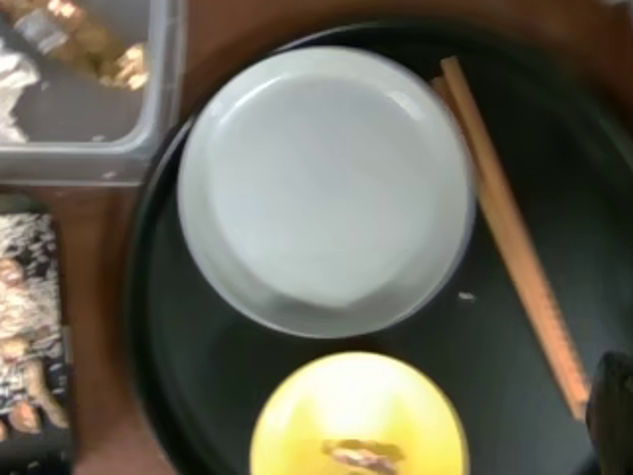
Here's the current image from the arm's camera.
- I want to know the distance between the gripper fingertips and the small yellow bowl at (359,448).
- approx 13.5in
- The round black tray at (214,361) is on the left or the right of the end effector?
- Should be left.
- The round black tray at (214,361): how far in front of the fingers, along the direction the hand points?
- About 9.6in, forward only.
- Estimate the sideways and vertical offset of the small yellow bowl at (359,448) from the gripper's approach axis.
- Shift 1.9in right and 10.4in down.
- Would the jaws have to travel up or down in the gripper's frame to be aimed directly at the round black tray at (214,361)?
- It's down in the gripper's frame.
